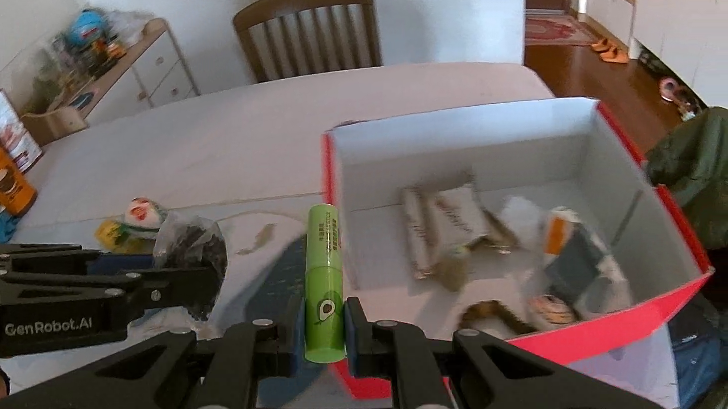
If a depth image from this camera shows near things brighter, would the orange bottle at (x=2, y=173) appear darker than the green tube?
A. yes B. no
A
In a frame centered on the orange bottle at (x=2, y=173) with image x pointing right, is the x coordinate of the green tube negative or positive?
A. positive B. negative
A
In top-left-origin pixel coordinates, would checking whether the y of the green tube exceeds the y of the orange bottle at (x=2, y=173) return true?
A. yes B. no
A
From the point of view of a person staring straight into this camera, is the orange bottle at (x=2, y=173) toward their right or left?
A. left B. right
B
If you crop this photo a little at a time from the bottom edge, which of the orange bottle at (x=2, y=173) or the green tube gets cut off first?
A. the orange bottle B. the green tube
B
